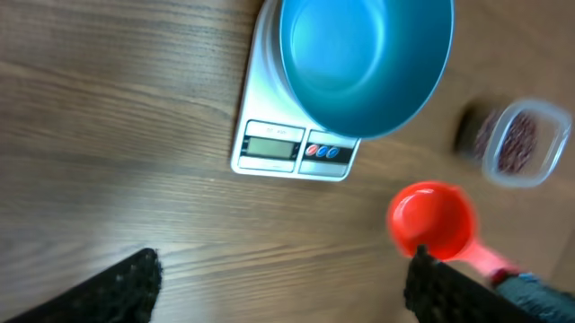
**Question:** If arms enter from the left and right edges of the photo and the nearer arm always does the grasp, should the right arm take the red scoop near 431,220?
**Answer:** yes

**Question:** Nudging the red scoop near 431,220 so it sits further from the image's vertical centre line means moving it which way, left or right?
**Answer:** right

